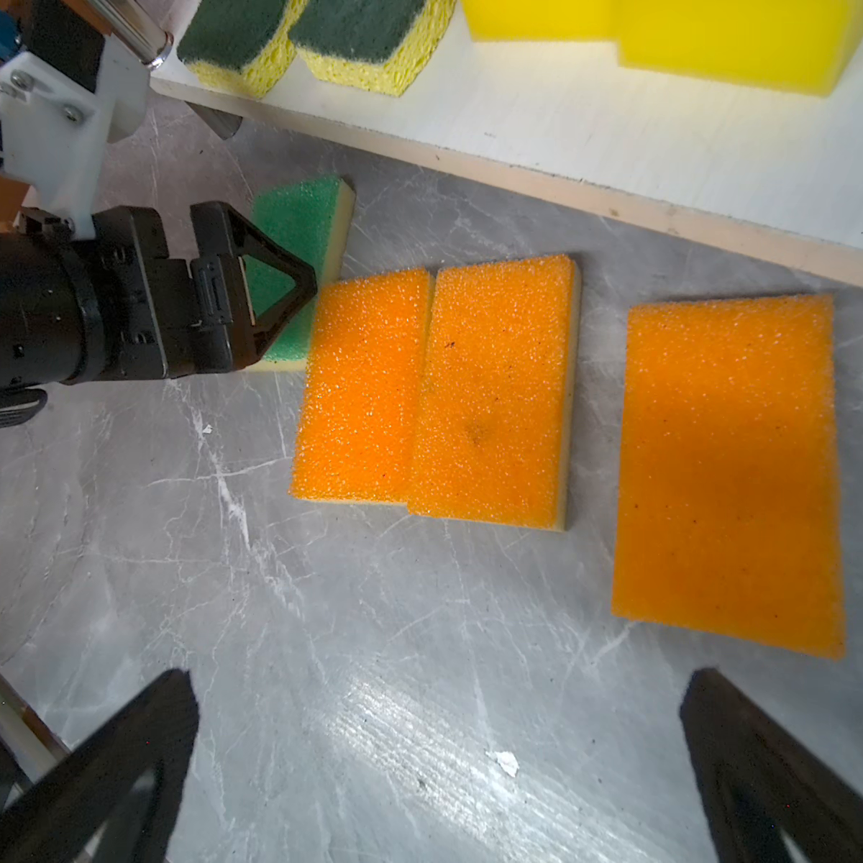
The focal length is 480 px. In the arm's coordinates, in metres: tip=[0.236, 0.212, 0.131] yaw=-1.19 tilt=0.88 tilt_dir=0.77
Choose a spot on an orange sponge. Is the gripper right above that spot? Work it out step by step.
Orange sponge: at (354, 451)
Going straight down, the gripper lands at: (565, 640)
Offset right in the image ≈ -0.093 m
Offset up in the image ≈ 0.082 m
Image right, in the arm's axes = (cos(yaw), sin(yaw)) = (cos(-1.19), sin(-1.19)) = (0.372, -0.928)
Image up, in the arm's axes = (-sin(yaw), cos(yaw)) = (0.928, 0.372)
Move = offset right × image right + offset up × image up = -0.093 × (0.372, -0.928) + 0.082 × (0.928, 0.372) = (0.042, 0.117) m
Target = tip + move = (0.236, 0.212) + (0.042, 0.117) = (0.278, 0.329) m
Length of the move = √(0.042² + 0.117²) = 0.124 m
Lined up (within 0.02 m)? 0.124 ≥ 0.02, so no
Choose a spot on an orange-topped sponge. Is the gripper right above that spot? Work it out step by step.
Orange-topped sponge: at (728, 534)
Going straight down, the gripper lands at: (565, 640)
Offset right in the image ≈ 0.063 m
Offset up in the image ≈ 0.035 m
Image right, in the arm's axes = (cos(yaw), sin(yaw)) = (cos(-1.19), sin(-1.19)) = (0.372, -0.928)
Image up, in the arm's axes = (-sin(yaw), cos(yaw)) = (0.928, 0.372)
Move = offset right × image right + offset up × image up = 0.063 × (0.372, -0.928) + 0.035 × (0.928, 0.372) = (0.056, -0.045) m
Target = tip + move = (0.236, 0.212) + (0.056, -0.045) = (0.292, 0.167) m
Length of the move = √(0.056² + (-0.045)²) = 0.072 m
Lined up (within 0.02 m)? 0.072 ≥ 0.02, so no
